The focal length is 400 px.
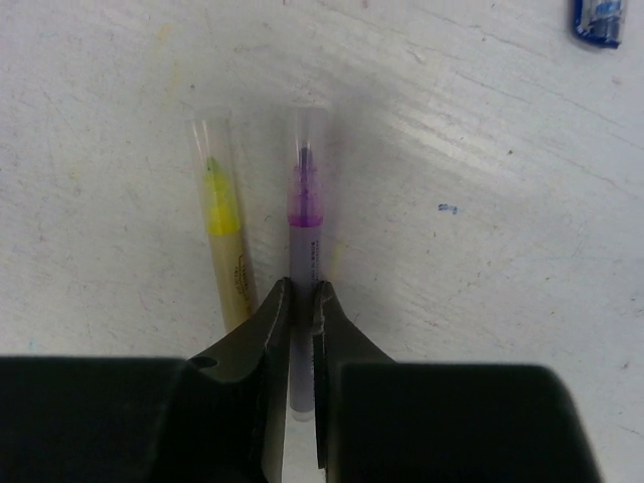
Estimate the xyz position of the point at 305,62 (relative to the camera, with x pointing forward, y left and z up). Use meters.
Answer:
(0.128, 0.006, 0.060)

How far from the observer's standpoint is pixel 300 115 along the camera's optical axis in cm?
13.3

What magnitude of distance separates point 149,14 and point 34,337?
13.6 cm

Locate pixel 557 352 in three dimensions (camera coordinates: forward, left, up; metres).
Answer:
(0.153, -0.092, -0.041)

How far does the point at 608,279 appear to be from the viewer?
143 millimetres

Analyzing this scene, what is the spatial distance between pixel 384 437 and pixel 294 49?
0.12 m

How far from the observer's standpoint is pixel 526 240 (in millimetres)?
141

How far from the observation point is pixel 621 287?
0.14 metres

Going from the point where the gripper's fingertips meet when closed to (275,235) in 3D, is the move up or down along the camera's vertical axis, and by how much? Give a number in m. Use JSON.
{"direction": "up", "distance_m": 0.021}

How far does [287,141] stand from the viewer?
135 millimetres

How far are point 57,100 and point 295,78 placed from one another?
8.4cm

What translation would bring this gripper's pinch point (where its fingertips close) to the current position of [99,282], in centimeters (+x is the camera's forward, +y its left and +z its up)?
(0.6, 8.2, 0.3)

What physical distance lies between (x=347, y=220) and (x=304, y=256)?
0.069ft

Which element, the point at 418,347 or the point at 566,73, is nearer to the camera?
the point at 566,73

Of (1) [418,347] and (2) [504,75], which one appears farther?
(1) [418,347]

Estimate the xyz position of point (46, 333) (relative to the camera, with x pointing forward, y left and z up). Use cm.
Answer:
(16.3, 11.5, -3.6)

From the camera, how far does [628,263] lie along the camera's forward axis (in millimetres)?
141

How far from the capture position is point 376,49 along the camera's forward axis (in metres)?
0.13

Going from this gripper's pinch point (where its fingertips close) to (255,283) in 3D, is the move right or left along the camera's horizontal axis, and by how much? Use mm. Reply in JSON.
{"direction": "left", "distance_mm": 19}

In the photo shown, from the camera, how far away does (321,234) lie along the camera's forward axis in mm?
144

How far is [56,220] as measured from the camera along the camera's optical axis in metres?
0.15

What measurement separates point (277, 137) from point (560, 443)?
12.3cm

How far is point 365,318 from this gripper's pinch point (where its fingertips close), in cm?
2.6

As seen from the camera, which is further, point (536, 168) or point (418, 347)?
point (418, 347)

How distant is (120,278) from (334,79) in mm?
110
